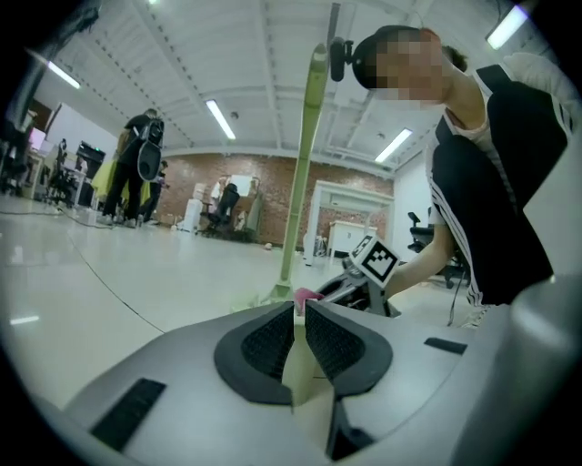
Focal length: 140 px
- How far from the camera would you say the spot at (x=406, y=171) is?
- 3.01 metres
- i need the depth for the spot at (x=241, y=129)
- 3.07 metres
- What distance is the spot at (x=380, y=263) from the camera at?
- 0.21 metres
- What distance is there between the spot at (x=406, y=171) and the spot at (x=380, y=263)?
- 4.37 metres
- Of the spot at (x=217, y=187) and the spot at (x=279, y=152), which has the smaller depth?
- the spot at (x=217, y=187)
